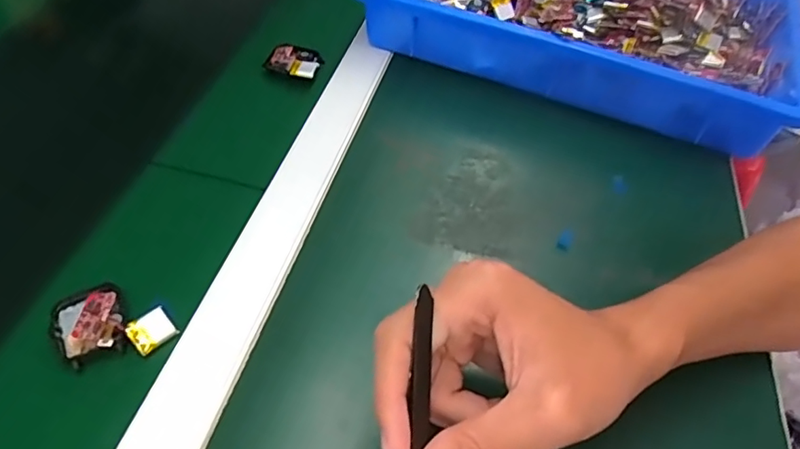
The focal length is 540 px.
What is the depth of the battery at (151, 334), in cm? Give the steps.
Edges: (131, 343), (169, 317)
Actual size ≈ 2.6 cm
Apparent size = √((169 − 131)² + (343 − 317)²) = 46 px
Depth = focal length × actual size / apparent size = 540 × 2.6 / 46 = 30.5 cm
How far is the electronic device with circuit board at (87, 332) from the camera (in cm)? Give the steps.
Edges: (50, 332), (122, 299)
Actual size ≈ 4.5 cm
Apparent size = √((122 − 50)² + (332 − 299)²) = 79 px
Depth = focal length × actual size / apparent size = 540 × 4.5 / 79 = 30.8 cm
